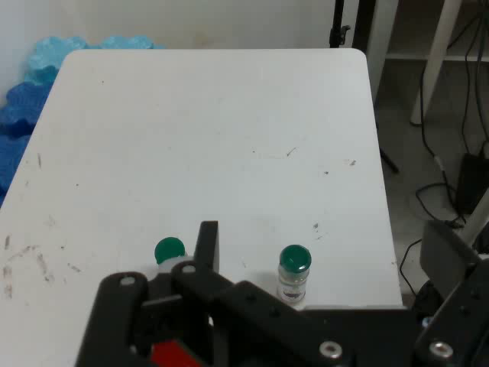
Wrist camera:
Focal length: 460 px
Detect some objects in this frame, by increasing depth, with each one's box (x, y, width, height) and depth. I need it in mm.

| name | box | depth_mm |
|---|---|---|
| small bottle with green cap | [277, 245, 35, 58] | 532 |
| small bottle with green cap | [154, 237, 39, 36] | 547 |
| black metal stand | [329, 0, 71, 174] | 1028 |
| black power adapter | [456, 151, 33, 63] | 1317 |

